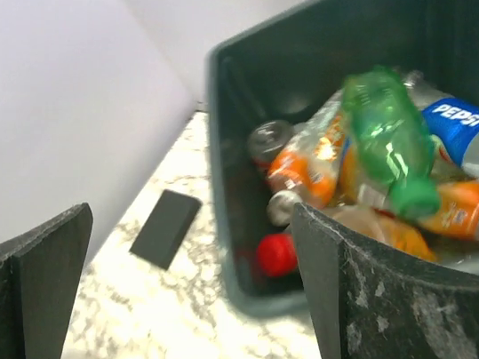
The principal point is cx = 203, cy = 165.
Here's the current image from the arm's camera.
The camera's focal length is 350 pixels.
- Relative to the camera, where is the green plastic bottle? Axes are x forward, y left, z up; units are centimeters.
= (29.1, -15.5, 3.2)
